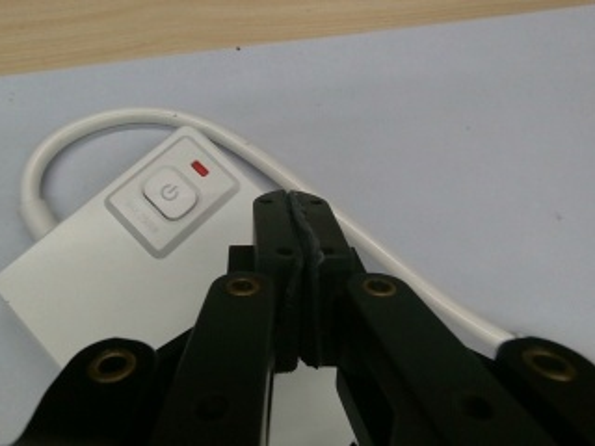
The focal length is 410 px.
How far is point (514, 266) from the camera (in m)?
0.167
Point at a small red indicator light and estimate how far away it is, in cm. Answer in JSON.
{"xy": [203, 168], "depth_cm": 14.0}
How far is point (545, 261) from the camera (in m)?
0.169
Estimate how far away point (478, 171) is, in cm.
18.0
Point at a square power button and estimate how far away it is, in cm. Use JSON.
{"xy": [166, 196], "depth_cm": 13.5}
